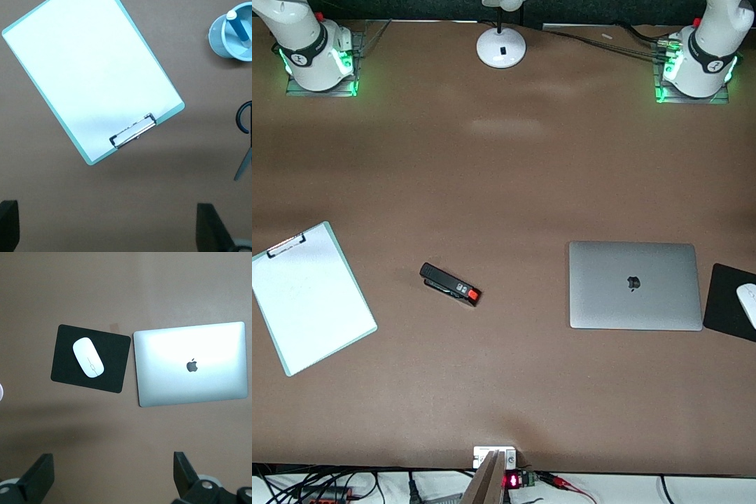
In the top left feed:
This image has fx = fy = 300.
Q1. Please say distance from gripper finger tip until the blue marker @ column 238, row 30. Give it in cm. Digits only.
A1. 40.9

